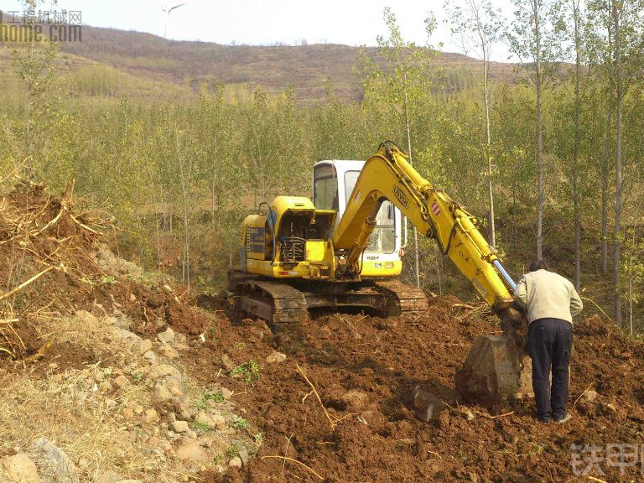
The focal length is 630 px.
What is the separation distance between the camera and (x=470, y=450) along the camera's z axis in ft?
18.5

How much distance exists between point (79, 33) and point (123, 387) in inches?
910

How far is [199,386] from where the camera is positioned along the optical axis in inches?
302

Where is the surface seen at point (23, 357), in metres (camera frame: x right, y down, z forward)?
(-2.97, 1.16, 6.33)

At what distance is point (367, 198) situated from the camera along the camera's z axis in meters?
9.76

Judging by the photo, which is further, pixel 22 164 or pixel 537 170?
pixel 537 170

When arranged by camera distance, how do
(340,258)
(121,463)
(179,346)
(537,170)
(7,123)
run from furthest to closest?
(537,170) > (7,123) > (340,258) > (179,346) > (121,463)

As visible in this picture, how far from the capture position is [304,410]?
711 centimetres

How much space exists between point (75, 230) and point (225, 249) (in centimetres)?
2163

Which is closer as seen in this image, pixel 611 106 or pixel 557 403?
pixel 557 403

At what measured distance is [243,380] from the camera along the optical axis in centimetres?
827

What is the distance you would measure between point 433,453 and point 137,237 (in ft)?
79.9

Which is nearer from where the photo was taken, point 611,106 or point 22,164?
point 22,164

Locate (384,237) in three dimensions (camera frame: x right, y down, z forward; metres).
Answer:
(1.13, -0.07, 11.41)

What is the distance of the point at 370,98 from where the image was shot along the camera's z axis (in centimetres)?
1993

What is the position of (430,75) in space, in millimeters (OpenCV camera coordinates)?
(3438, -5267, 19889)

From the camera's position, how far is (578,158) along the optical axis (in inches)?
987

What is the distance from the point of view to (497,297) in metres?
6.53

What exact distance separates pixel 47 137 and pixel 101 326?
1345cm

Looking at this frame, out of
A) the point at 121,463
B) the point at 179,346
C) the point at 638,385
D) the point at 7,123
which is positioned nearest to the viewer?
the point at 121,463

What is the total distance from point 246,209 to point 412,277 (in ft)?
36.5

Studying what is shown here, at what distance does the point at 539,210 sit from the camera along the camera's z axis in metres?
21.0

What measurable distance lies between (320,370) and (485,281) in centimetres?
276
